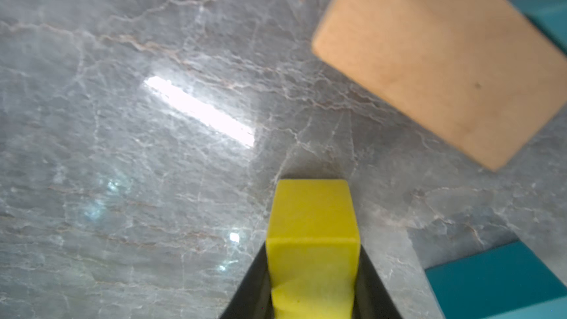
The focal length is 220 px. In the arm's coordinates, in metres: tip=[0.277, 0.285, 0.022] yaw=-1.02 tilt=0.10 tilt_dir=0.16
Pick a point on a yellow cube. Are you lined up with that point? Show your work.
Yellow cube: at (313, 242)
Spot straight below the gripper: (311, 256)
Gap right in the picture ≈ 0.000 m
Gap up in the picture ≈ 0.027 m
Picture right, in the arm's axes = (cos(yaw), sin(yaw)) = (cos(-1.02), sin(-1.02)) = (0.523, -0.852)
Picture up, in the arm's axes = (-sin(yaw), cos(yaw)) = (0.852, 0.523)
Move = gap right * picture right + gap up * picture up = 0.000 * (0.523, -0.852) + 0.027 * (0.852, 0.523) = (0.023, 0.014) m
Goal = tip + move = (0.277, 0.285) + (0.023, 0.014) = (0.300, 0.299) m
Length of the move = sqrt(0.023^2 + 0.014^2) = 0.027 m
Lined up (within 0.02 m)? 0.027 >= 0.02, so no
